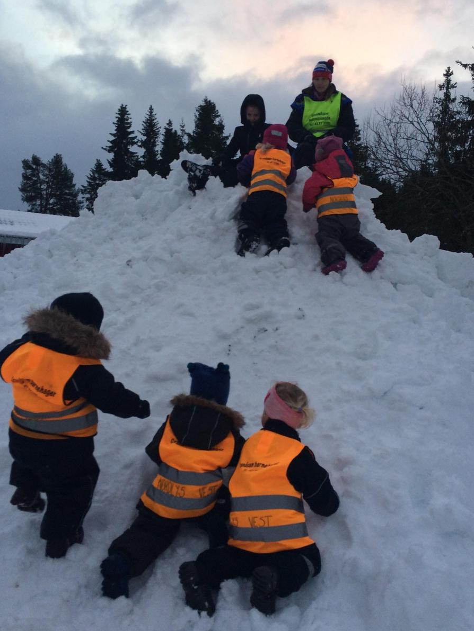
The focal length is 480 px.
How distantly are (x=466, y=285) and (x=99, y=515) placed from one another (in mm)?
4649

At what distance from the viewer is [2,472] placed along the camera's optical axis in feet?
11.5

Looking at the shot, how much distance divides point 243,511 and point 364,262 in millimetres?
3367

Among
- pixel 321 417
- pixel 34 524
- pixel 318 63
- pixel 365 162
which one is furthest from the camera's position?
pixel 365 162

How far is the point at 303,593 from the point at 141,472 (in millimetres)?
1350

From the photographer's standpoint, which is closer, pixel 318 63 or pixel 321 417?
pixel 321 417

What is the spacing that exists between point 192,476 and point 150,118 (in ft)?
104

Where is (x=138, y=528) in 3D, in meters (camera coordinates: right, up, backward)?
(-0.61, -1.30, -3.00)

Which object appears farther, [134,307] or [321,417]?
[134,307]

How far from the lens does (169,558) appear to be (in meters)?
3.01

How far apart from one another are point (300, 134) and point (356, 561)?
5.74 meters

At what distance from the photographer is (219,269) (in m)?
5.50

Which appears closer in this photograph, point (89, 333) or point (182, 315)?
point (89, 333)

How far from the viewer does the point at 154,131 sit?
101 feet

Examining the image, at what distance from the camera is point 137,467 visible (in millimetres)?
3519

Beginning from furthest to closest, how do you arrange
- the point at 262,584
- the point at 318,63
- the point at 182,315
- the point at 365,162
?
the point at 365,162 > the point at 318,63 > the point at 182,315 > the point at 262,584

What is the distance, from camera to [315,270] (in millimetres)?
5366

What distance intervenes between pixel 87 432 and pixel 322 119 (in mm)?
5476

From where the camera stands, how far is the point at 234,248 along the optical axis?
5.72 m

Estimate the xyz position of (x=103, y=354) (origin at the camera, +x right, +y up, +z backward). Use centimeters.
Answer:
(-82, -24, -298)

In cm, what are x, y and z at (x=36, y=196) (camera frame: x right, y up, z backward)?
(-1650, 981, -3954)

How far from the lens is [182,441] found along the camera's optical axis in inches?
118

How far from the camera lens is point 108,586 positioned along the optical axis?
9.02 ft
